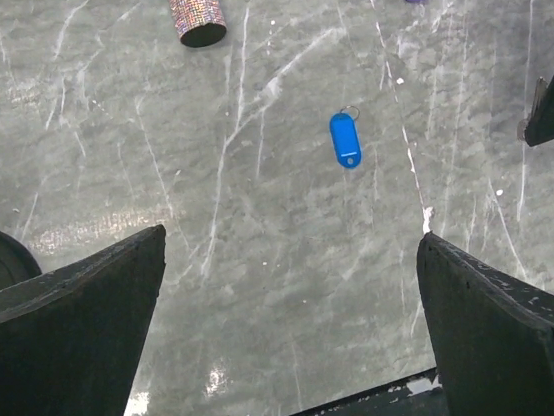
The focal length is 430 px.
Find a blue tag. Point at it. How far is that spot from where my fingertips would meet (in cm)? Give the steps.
Where the fingertips would meet: at (290, 238), depth ≈ 14.9 cm
Blue tag: at (342, 124), depth ≈ 37.6 cm
Forward = object depth − fingertip depth = 37.6 − 14.9 = 22.7 cm
Right of the fingertips ≈ 3.6 cm
Down from the fingertips ≈ -7.2 cm
Straight-line distance = √(forward² + right² + down²) = √(22.7² + 3.6² + (-7.2)²) = 24.1 cm
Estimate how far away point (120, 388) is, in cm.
11.5
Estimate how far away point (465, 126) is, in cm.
41.4
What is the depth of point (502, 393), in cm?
8.3
